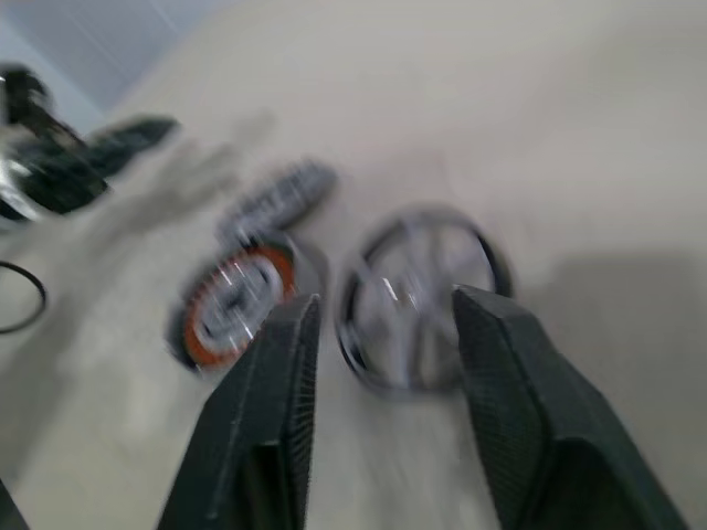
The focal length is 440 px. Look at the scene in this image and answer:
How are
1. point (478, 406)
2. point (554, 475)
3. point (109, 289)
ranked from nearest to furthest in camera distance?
point (554, 475) → point (478, 406) → point (109, 289)

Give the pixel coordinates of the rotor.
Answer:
[420,298]

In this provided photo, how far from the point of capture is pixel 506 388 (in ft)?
0.231

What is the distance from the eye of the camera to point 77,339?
13.19 inches

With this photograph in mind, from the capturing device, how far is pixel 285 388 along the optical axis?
67mm

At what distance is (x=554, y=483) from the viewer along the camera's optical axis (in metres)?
0.063

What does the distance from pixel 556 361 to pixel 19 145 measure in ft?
1.296

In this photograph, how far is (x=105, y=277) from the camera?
36.9 centimetres

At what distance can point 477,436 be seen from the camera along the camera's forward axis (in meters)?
0.087

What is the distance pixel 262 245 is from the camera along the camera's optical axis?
0.238 m

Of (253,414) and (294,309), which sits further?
(294,309)

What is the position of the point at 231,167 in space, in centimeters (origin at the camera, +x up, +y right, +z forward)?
(8.2, -9.8, 36.2)

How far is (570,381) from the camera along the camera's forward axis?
6.6 cm

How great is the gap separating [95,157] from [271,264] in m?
0.203

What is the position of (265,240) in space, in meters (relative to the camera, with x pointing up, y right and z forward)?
(0.014, -0.046, 0.239)

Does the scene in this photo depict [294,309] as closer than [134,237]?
Yes
